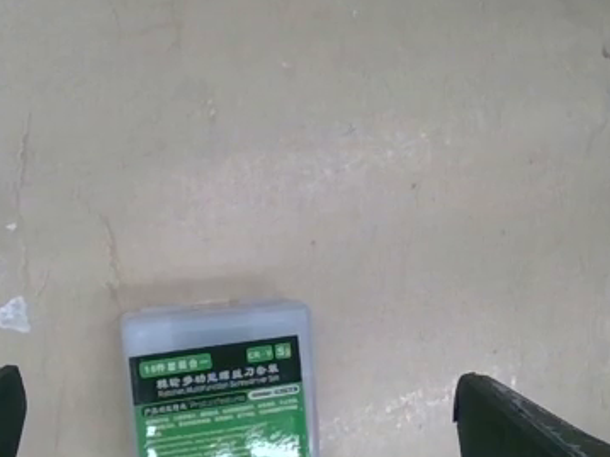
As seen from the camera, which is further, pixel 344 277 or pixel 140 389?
pixel 344 277

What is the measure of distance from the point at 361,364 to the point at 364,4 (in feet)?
0.605

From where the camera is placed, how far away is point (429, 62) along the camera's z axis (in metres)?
0.388

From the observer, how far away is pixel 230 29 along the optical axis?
36.4 centimetres

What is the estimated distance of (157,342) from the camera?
31.0 centimetres

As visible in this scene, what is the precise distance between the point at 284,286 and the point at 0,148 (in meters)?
0.150

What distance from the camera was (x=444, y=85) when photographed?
15.33 inches

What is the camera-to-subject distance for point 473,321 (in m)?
0.390

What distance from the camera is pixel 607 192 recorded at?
0.411 m

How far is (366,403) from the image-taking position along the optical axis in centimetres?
37.5

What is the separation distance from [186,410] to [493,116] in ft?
0.727

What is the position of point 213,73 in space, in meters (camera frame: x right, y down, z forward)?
(-0.045, -0.075, 0.361)

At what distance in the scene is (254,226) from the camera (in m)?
0.364

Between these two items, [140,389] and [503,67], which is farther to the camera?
[503,67]

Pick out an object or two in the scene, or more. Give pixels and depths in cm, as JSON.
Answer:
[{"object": "grey case", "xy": [221, 423], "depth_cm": 31.5}]

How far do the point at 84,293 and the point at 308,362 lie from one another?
4.42 inches

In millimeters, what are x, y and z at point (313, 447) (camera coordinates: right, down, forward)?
(4, 99, 325)

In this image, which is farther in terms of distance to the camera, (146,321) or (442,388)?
(442,388)
